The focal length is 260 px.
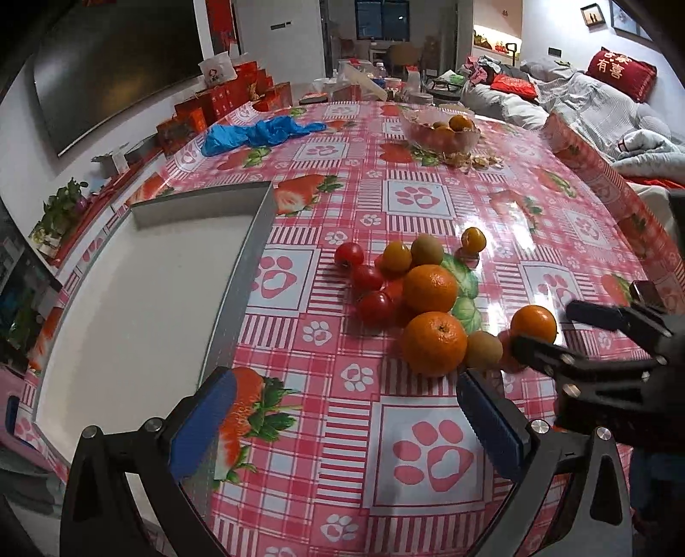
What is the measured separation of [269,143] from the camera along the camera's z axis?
385 millimetres

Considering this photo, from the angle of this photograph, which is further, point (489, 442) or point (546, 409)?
point (546, 409)

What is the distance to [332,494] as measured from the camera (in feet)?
0.38

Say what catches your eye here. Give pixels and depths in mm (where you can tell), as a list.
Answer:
- blue plastic bag (256,133): 402 mm
- empty grey tray (150,300): 198 mm
- glass bowl (441,133)
- brownish round fruit (483,349): 141 mm

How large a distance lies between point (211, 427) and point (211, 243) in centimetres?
20.1

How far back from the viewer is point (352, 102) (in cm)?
52.8

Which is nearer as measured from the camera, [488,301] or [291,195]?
[488,301]

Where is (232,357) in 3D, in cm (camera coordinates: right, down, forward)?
(-7.6, 4.3, 16.3)

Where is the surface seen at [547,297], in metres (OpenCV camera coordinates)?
(0.177, 0.003, 0.182)

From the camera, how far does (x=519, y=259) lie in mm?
209

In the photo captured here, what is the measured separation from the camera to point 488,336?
0.14 m

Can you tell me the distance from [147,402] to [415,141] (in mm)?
437

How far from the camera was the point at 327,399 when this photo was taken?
0.492 ft

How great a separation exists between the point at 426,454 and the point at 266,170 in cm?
36.5

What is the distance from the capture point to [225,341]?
153 millimetres

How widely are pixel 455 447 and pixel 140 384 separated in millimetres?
224

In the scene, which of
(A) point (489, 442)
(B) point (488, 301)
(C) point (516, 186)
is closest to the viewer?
(A) point (489, 442)

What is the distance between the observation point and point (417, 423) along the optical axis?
5.43 inches
